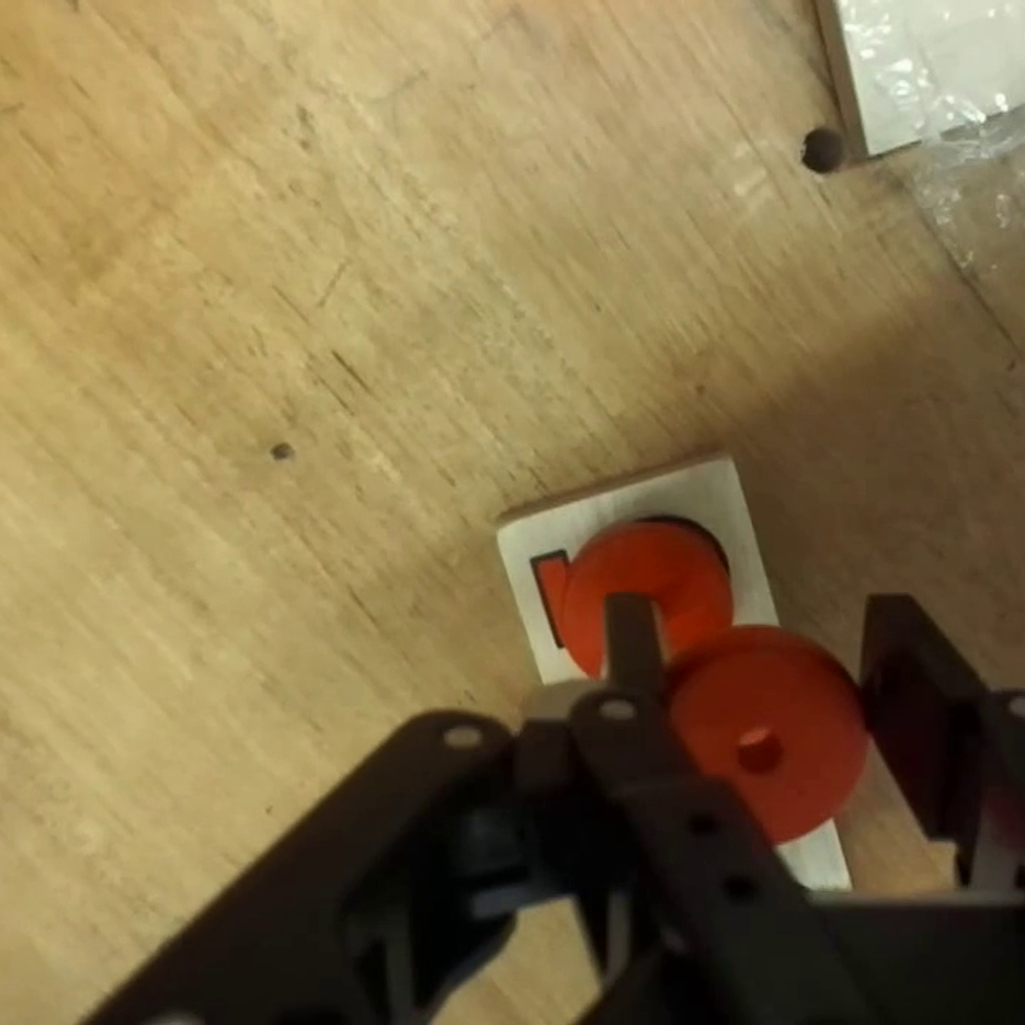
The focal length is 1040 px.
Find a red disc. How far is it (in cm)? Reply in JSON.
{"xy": [769, 728], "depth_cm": 15.8}
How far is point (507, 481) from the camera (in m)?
0.234
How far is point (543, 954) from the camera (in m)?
0.258
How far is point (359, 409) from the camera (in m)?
0.231
